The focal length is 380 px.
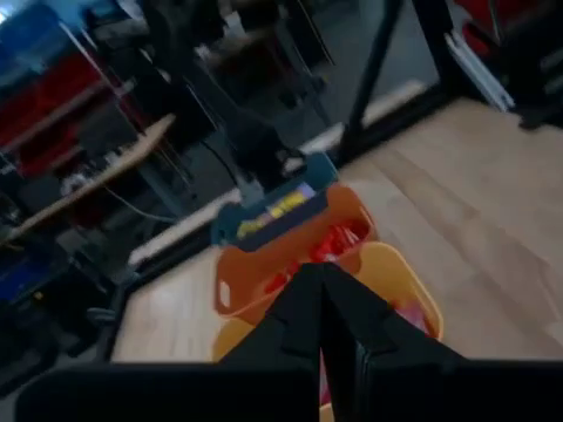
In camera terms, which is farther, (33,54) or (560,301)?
(33,54)

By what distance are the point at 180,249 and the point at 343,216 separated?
37.8cm

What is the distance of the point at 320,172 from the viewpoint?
590 mm

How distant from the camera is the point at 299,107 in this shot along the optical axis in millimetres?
3245

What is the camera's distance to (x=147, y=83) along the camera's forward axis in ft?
10.700

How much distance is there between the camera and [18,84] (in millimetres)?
3157

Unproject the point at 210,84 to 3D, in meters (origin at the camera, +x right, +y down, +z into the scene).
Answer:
(-0.114, -0.203, 0.609)

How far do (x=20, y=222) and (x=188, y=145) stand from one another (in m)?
1.490

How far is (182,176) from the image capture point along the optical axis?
3443 mm

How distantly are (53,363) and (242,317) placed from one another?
2699mm

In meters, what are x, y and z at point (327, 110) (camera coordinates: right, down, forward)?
(0.392, -0.853, 3.240)

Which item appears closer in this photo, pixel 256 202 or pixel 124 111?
pixel 256 202

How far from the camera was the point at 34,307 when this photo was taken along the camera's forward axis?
2.251 m

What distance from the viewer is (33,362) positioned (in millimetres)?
2434

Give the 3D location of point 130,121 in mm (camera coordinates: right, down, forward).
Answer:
(-1227, -730, 3068)

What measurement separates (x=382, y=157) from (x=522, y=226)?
289 mm

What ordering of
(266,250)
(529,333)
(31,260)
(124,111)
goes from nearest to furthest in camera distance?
(529,333)
(266,250)
(31,260)
(124,111)

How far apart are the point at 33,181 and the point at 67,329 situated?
1048 mm

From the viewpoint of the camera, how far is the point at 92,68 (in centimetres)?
314.0

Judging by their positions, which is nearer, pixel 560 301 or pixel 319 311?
pixel 319 311

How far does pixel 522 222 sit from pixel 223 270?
1.160 ft

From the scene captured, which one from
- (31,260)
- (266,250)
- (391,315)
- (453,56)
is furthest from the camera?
(31,260)

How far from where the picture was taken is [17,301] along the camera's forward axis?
2232 millimetres
